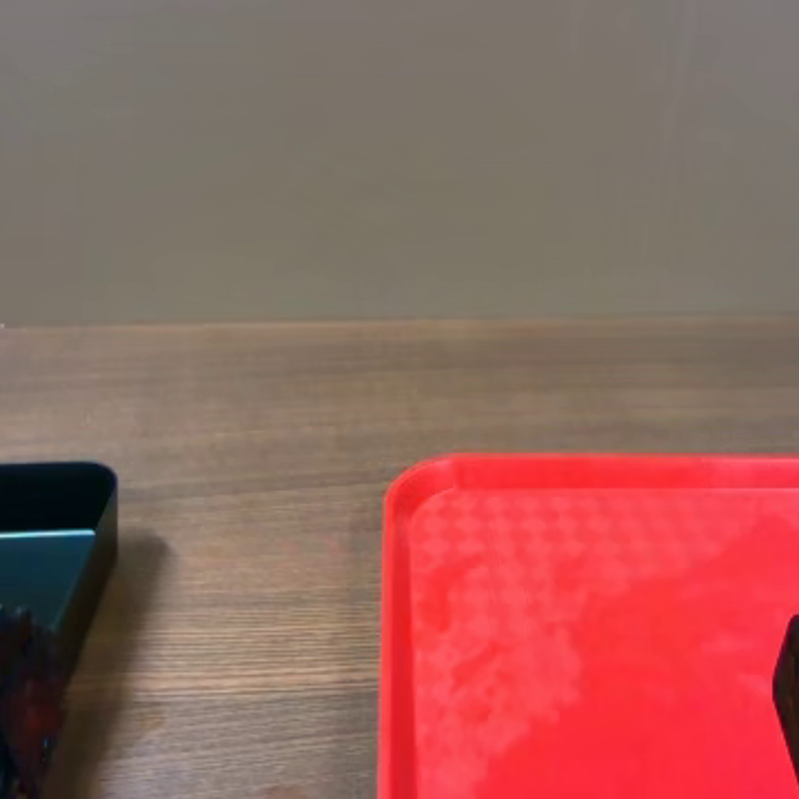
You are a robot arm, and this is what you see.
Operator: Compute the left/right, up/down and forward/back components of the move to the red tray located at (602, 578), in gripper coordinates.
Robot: right: 3.5 inches / down: 6.2 inches / forward: 8.1 inches
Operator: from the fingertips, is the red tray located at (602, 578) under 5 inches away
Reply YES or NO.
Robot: NO
